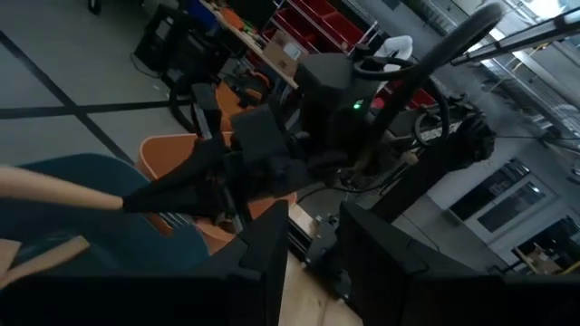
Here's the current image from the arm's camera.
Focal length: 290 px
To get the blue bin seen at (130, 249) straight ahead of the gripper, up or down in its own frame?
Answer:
down
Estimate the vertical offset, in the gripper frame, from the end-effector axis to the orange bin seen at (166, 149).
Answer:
down 7.1 cm
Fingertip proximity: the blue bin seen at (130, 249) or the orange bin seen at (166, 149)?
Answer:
the blue bin
